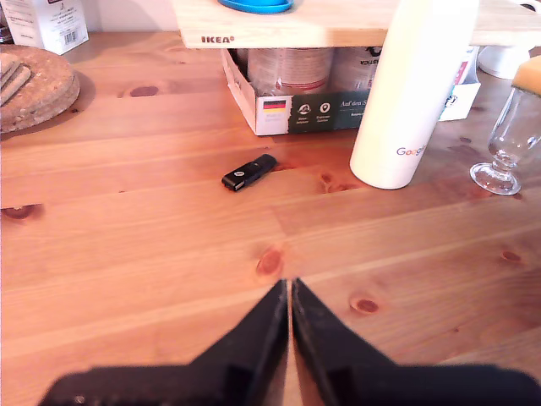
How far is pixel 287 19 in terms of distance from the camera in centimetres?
35.3

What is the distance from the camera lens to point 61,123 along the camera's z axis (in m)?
0.440

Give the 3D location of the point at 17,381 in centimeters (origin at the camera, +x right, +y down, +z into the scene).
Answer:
(-16.3, 10.6, 23.7)

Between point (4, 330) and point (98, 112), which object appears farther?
point (98, 112)

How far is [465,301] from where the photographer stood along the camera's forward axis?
317 millimetres

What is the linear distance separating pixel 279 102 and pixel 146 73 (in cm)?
22.7

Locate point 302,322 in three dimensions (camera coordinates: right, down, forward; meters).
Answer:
(0.006, 0.029, 0.100)

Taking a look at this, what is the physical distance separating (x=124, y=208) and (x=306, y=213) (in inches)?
6.71

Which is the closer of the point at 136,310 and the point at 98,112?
the point at 136,310

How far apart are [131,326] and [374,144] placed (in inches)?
11.03

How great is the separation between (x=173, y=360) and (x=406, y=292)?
0.189 metres

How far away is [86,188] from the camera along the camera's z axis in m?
0.369

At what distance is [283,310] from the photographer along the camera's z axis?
0.354 ft

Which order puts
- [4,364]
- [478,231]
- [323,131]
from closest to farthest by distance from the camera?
[4,364], [478,231], [323,131]

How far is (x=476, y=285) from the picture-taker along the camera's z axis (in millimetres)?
330

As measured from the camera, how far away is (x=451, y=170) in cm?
44.6

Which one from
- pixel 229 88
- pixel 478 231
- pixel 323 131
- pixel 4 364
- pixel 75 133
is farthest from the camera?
pixel 229 88

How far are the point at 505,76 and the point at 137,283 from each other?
0.686 meters

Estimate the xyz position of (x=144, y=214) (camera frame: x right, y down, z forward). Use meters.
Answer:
(-0.125, 0.003, 0.352)

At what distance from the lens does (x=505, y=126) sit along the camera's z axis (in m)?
0.418

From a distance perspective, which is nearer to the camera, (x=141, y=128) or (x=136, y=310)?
(x=136, y=310)

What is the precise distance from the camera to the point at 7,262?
29.7 cm

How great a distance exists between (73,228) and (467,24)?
14.35 inches
